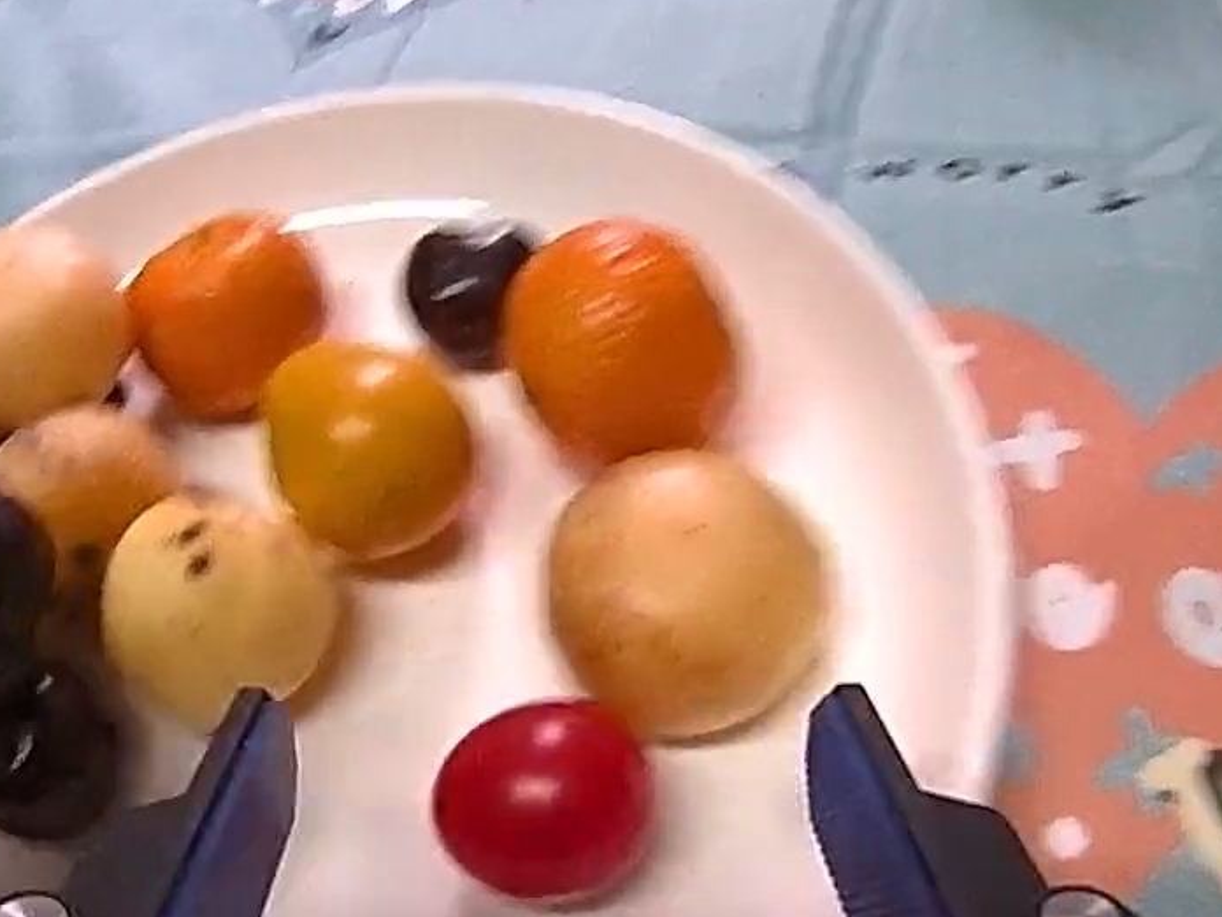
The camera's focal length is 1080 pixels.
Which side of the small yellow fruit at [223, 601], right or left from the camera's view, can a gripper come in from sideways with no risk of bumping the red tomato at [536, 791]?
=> left
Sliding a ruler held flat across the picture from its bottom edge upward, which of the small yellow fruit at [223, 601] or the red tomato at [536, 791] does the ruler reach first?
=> the red tomato
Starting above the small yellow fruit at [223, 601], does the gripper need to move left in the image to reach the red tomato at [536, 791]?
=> no
